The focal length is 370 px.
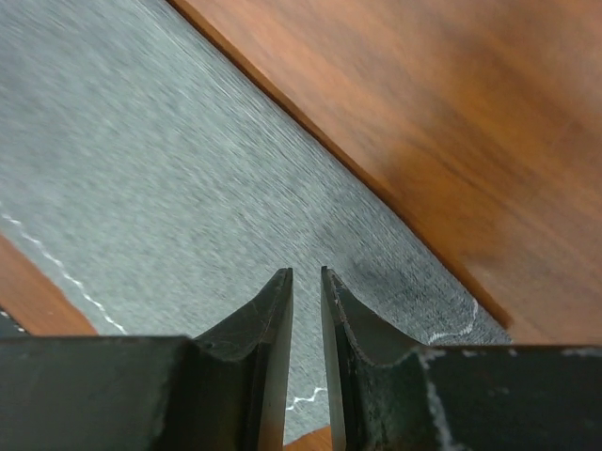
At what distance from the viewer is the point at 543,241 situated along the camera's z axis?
130 mm

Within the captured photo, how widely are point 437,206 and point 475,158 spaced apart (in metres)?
0.022

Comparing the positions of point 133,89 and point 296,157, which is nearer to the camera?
point 296,157

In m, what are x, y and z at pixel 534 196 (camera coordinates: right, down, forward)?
(0.077, -0.012, 0.125)

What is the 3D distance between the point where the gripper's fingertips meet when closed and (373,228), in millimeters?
34

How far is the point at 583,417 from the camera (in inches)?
1.17

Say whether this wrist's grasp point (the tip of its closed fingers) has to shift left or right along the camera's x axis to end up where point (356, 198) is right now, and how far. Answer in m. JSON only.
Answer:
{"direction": "right", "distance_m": 0.021}

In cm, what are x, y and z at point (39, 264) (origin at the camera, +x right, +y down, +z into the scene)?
(-21.5, 2.7, 29.3)

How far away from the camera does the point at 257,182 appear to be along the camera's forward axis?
0.171 meters

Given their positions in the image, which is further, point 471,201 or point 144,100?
point 144,100

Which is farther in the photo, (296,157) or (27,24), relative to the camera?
(27,24)

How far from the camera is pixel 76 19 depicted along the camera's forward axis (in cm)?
17.5

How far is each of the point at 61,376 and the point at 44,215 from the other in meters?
0.284

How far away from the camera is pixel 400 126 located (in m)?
0.135

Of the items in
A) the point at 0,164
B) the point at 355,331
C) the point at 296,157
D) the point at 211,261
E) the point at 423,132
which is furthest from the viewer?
the point at 0,164

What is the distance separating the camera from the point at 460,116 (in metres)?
0.124

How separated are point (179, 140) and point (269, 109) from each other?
0.181 ft

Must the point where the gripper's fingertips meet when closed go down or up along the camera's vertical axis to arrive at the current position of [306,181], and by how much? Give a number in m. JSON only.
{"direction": "up", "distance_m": 0.039}

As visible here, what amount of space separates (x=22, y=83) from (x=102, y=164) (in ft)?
0.217

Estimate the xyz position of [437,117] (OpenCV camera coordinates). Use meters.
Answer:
(0.045, -0.039, 0.128)

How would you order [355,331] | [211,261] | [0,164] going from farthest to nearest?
[0,164], [211,261], [355,331]

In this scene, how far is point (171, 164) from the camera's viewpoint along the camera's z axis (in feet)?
0.622

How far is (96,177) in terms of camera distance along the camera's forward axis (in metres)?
0.219

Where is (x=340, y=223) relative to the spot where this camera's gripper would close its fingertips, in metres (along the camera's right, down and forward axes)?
(0.015, -0.021, 0.011)

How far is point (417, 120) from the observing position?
131 mm

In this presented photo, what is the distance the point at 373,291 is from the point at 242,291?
77mm

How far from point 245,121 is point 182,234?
0.082 meters
